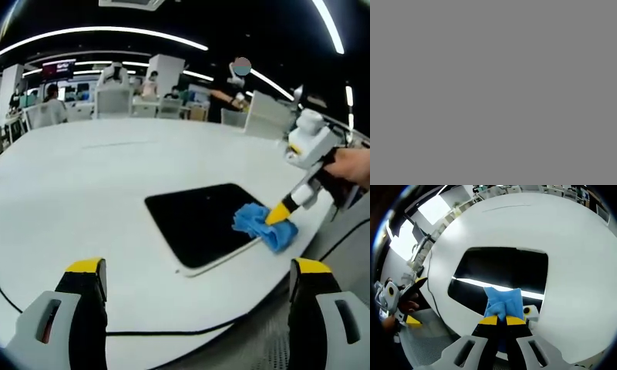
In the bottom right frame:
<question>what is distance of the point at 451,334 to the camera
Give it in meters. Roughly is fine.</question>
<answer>about 0.15 m</answer>
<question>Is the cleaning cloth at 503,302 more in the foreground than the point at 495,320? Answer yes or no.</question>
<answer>no</answer>
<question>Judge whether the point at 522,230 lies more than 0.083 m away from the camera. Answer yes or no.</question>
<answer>yes</answer>
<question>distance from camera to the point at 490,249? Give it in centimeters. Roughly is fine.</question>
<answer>about 20 cm</answer>
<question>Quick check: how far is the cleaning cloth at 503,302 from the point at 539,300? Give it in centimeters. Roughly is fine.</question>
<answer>about 6 cm</answer>
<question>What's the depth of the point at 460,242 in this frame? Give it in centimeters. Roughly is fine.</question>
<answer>about 29 cm</answer>
